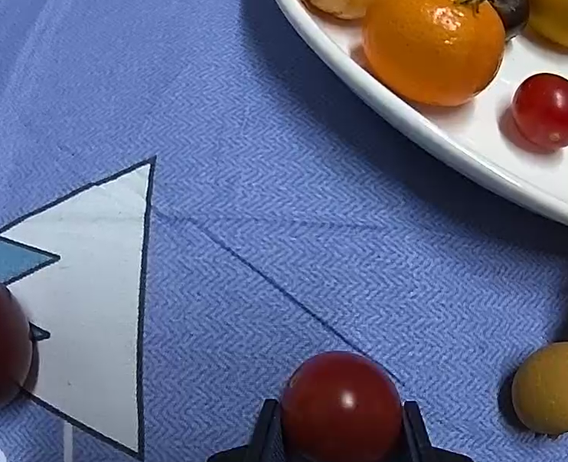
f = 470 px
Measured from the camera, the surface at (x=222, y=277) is 13.8 cm away.
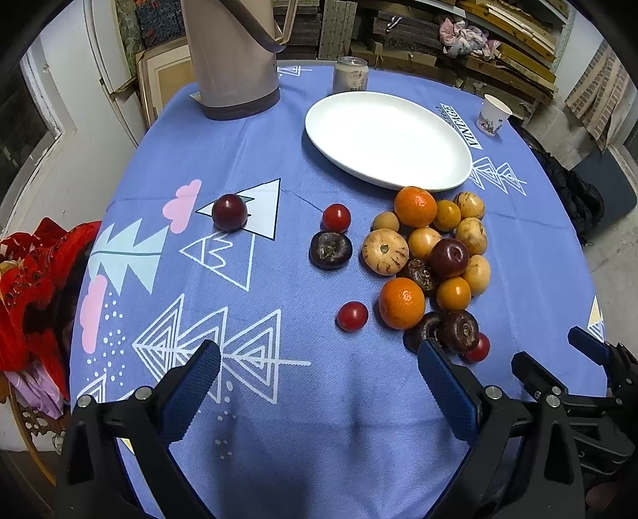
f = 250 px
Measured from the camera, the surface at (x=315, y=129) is 31.3 cm away.
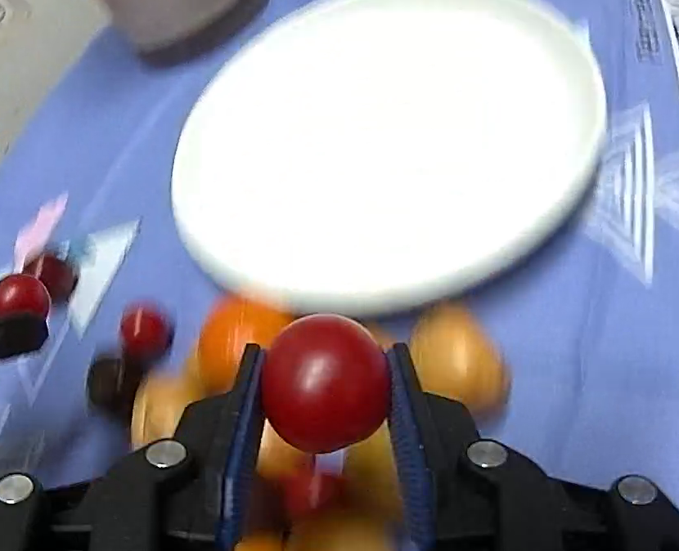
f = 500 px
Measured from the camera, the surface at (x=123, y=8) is 39.2 cm away.
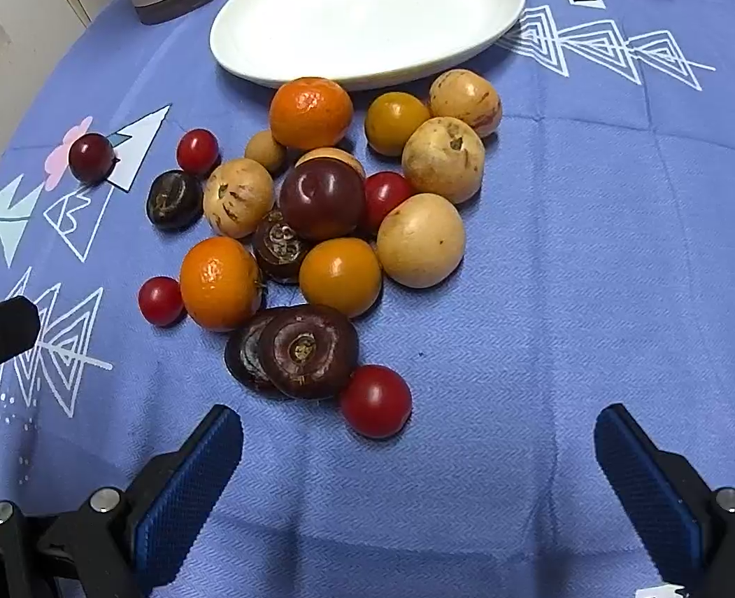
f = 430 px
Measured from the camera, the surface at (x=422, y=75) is 24.5 cm away.
